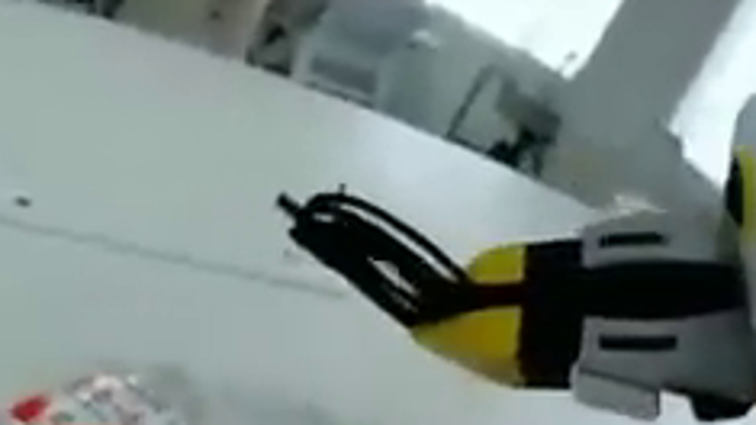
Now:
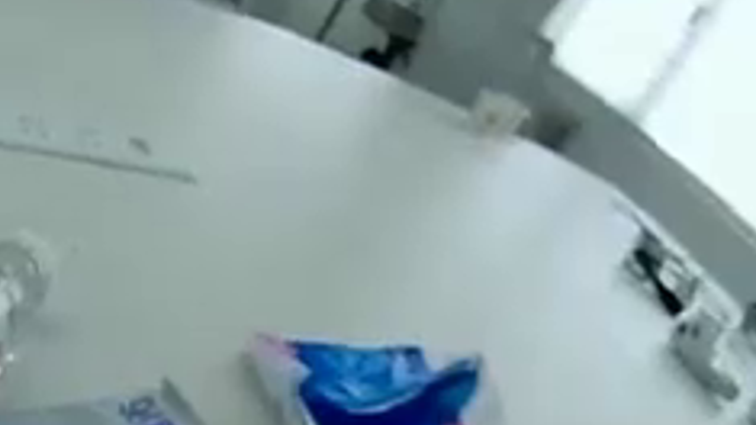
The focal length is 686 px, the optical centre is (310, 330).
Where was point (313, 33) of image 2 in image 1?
[447, 127]
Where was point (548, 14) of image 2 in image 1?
[676, 108]
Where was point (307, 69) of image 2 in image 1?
[445, 173]
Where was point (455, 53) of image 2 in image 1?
[588, 150]
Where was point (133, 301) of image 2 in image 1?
[284, 424]
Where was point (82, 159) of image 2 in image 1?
[232, 272]
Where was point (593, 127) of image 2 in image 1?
hidden
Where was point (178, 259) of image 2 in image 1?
[327, 381]
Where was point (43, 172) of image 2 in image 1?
[195, 285]
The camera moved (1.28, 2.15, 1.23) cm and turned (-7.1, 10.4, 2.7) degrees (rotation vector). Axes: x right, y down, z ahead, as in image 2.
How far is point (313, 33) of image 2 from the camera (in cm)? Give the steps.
In image 1: (447, 127)
Lens distortion: too large to triangulate
Estimated depth ≈ 311.0 cm
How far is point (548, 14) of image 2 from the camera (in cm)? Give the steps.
In image 1: (676, 108)
Lens distortion: too large to triangulate
Estimated depth ≈ 255.8 cm
